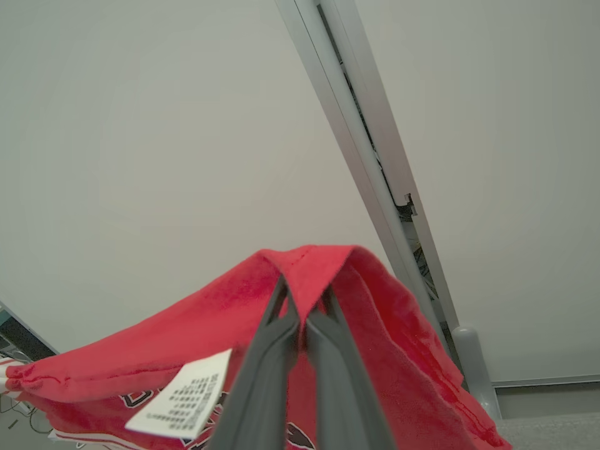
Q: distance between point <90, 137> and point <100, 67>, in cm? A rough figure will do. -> about 12 centimeters
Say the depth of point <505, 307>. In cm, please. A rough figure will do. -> about 43 centimeters
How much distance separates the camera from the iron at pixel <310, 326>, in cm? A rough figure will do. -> iron not visible
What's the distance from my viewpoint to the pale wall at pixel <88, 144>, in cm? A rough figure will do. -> about 50 centimeters
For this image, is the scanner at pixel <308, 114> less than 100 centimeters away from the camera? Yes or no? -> scanner not found
